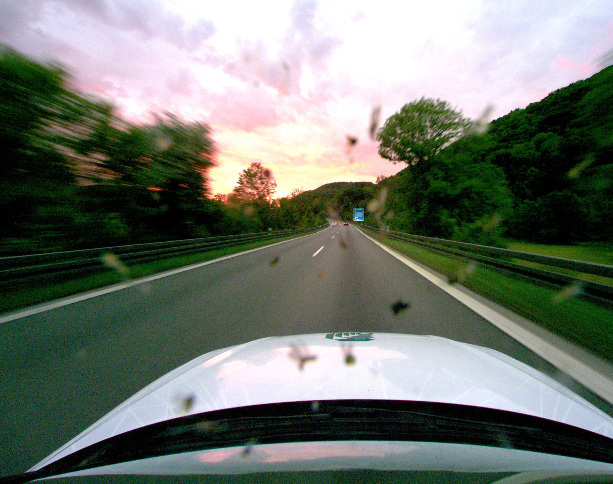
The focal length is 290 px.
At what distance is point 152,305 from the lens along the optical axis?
6.07 metres

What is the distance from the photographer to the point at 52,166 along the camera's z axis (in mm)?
14935

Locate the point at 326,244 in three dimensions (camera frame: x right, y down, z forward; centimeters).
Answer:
(154, 18, 2138)

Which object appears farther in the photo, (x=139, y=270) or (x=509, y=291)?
(x=139, y=270)

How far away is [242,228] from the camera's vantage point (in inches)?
1080

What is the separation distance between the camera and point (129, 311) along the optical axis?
5.78 m

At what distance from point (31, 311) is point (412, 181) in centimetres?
3527

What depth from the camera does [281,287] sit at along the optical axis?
7192mm

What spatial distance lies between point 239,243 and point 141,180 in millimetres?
6360

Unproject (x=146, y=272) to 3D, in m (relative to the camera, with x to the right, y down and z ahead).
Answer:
(-4.87, 0.91, 9.93)

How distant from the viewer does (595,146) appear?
9684mm

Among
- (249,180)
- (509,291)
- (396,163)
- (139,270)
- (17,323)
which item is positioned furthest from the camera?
(249,180)

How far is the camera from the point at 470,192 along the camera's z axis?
32.4m

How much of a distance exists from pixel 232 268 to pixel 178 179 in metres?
9.58

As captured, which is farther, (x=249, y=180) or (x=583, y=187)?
(x=249, y=180)

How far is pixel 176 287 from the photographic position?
7.72 metres

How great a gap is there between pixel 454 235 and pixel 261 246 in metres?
16.1

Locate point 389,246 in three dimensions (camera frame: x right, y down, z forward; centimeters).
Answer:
(555, 27, 1895)

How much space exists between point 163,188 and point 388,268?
47.0 ft

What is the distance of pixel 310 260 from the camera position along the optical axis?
12349mm

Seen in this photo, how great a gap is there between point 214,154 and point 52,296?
14.0 metres

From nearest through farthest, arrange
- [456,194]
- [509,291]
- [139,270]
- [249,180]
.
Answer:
[509,291] < [139,270] < [456,194] < [249,180]

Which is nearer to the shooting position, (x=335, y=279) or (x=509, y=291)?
(x=509, y=291)
